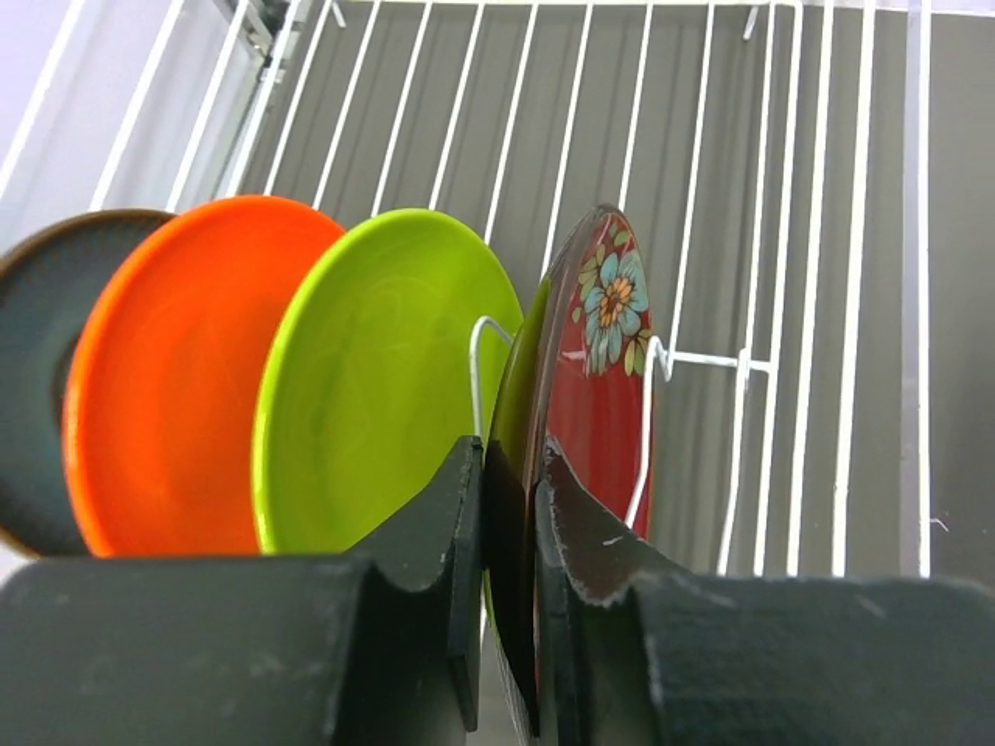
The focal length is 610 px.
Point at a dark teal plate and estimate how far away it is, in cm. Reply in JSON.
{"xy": [39, 358], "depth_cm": 18.7}
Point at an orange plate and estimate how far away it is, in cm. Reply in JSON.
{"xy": [171, 373], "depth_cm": 17.8}
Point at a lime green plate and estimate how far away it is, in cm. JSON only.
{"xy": [381, 373], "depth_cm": 20.0}
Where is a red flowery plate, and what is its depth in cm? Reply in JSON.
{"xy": [597, 358], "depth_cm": 18.9}
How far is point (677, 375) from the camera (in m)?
0.27
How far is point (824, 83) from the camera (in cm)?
30.5
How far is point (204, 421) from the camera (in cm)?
18.4
